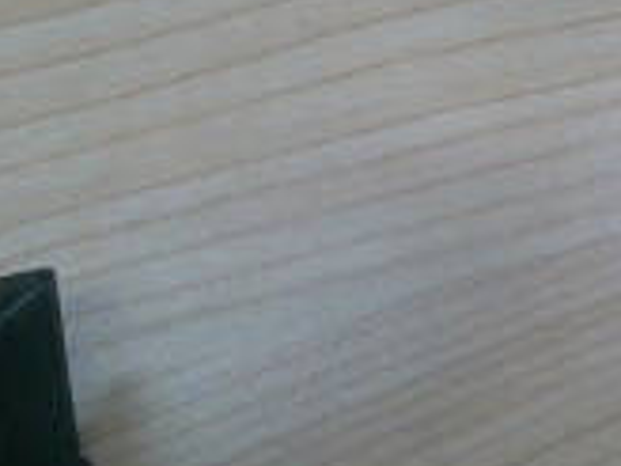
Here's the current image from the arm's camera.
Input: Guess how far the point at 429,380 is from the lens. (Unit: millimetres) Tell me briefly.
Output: Close to 99 mm.
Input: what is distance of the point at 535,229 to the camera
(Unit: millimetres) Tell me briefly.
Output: Around 107 mm.
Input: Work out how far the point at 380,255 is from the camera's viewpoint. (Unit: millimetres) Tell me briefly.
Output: About 107 mm from the camera.
